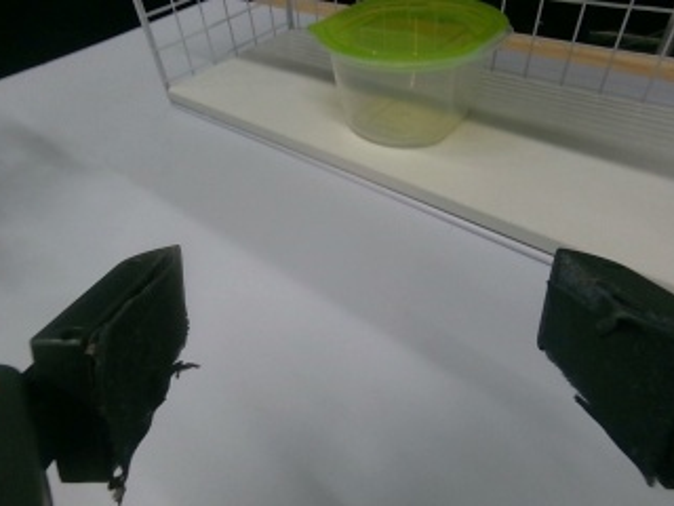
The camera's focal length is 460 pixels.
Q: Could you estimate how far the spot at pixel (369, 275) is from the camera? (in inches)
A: 9.1 in
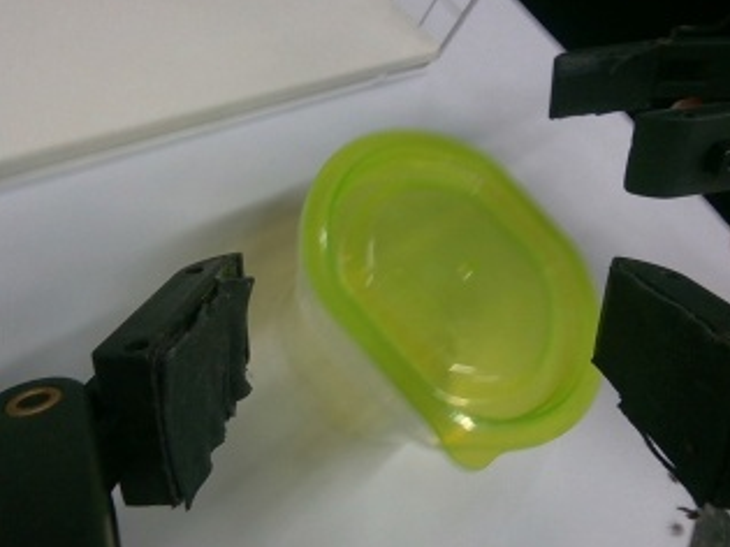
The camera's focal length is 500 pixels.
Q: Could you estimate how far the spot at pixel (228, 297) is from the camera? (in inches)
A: 3.6 in
